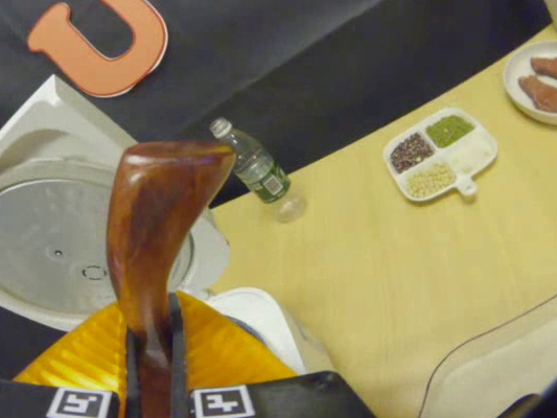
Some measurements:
From where the picture was taken, the lid located at (42, 241) is about 16.6 cm away.
In the real scene, the bottle located at (256, 166) and the lid located at (42, 241) are separated by 34.3 cm, point to point.
By my estimate, the bottle located at (256, 166) is 47.8 cm from the camera.
For the spot at (205, 252) versus the spot at (181, 16), closer to the camera is the spot at (205, 252).
Along the camera's viewing axis, the spot at (332, 47) is 57.8 cm out.
